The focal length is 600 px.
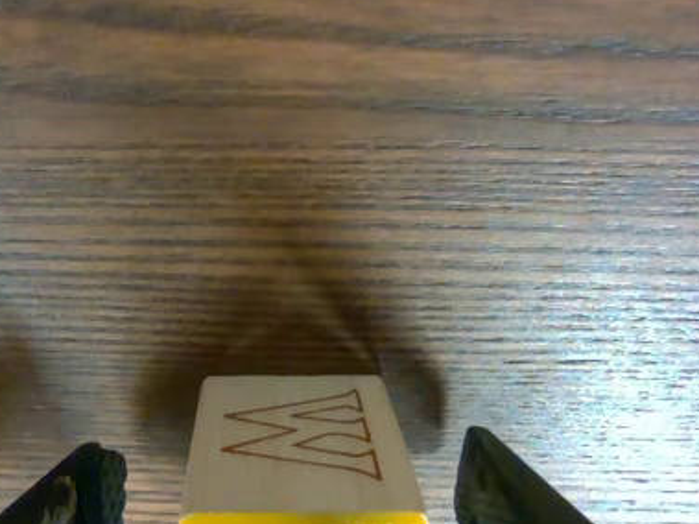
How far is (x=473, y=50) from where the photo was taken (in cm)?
8.5

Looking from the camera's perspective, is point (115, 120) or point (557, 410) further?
point (557, 410)

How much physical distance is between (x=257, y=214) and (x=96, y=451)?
4.1 cm

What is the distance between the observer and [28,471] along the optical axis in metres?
0.100

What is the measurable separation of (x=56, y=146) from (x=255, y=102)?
3.0 cm

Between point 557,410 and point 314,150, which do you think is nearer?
point 314,150

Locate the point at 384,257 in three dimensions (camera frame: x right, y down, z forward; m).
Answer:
(0.005, -0.001, 0.094)

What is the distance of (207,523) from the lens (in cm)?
7.0

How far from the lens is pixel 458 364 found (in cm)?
10.2

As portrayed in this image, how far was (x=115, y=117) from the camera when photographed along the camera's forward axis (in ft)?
0.267

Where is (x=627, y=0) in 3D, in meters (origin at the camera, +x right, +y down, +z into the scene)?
(0.037, -0.035, 0.085)

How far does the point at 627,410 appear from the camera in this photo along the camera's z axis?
0.109 meters

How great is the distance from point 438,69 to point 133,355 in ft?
0.210

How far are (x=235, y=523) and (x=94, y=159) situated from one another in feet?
0.174

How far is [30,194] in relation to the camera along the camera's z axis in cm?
8.3

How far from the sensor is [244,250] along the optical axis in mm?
91

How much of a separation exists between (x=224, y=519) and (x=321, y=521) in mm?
12

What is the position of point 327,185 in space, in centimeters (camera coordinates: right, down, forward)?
(-0.4, -1.1, 8.9)

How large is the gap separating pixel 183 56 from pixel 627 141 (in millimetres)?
65

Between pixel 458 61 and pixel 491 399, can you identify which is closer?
pixel 458 61

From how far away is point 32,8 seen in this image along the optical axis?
7.5 cm
